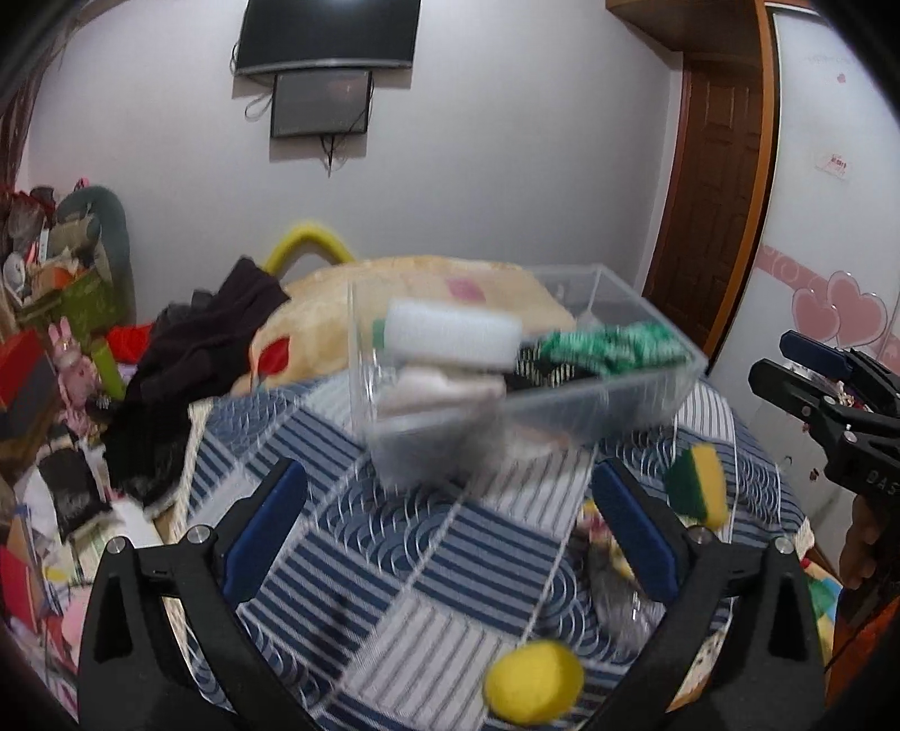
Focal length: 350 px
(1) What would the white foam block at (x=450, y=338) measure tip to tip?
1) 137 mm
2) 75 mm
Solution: 2
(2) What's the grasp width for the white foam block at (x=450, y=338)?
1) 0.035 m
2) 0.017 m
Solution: 1
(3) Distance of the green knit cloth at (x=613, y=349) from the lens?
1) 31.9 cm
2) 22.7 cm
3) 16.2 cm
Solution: 2
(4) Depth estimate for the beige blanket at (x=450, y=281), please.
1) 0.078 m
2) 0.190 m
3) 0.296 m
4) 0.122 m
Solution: 3
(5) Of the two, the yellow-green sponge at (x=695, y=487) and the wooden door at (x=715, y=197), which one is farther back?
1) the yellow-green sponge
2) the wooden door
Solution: 2
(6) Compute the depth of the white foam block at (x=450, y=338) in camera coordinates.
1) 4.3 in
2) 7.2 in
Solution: 2
